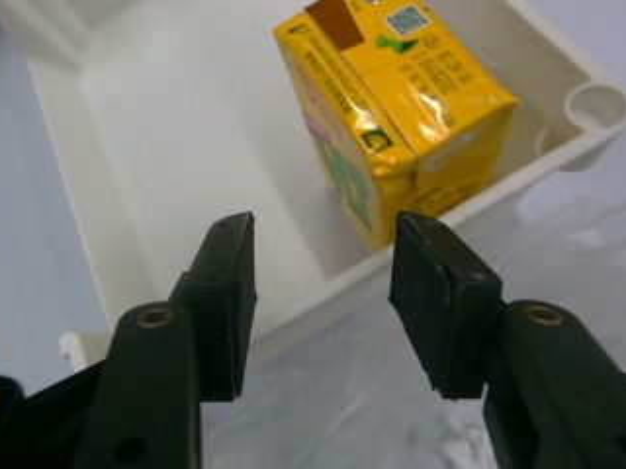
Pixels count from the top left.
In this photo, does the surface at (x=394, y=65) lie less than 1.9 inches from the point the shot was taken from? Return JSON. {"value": false}
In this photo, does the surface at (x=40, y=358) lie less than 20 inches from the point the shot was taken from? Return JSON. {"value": true}
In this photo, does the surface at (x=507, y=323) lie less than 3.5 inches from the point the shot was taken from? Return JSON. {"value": true}
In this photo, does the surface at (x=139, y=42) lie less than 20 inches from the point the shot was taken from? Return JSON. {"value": true}
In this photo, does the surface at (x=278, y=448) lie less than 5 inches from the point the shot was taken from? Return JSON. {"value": false}
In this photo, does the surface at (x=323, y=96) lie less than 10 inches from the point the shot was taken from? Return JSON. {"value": true}
